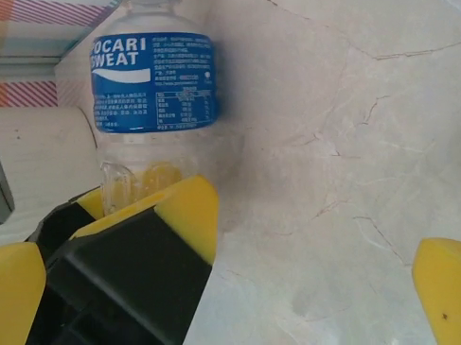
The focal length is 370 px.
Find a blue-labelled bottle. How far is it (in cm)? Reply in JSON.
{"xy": [152, 59], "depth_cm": 16.9}
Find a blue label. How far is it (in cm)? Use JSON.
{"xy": [154, 82], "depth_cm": 17.0}
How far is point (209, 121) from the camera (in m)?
0.186
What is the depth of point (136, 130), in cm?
17.1
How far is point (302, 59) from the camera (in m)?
0.153
